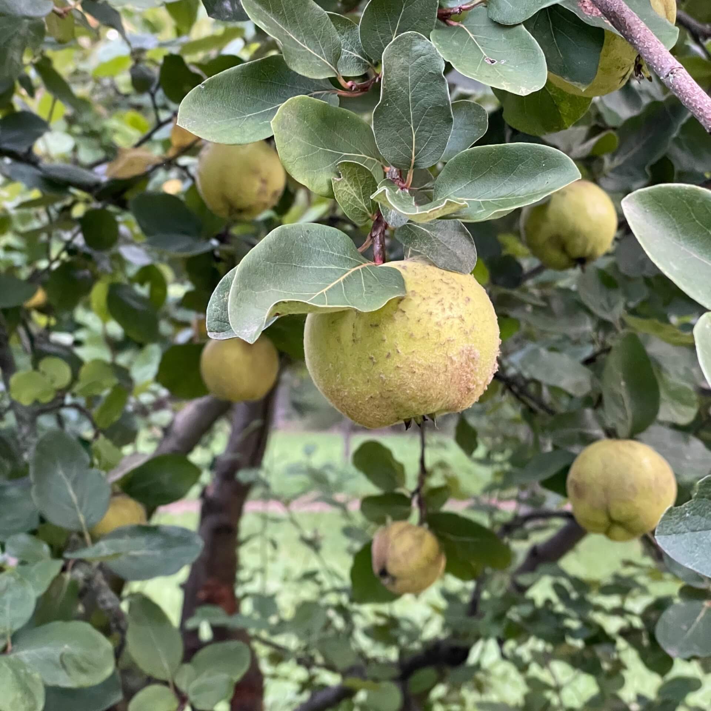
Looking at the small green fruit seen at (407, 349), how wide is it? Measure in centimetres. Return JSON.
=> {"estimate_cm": 8.2}
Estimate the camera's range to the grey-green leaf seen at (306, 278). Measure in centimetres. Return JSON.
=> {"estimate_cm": 37.3}
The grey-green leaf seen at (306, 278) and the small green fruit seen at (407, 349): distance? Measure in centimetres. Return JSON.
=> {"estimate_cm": 5.9}
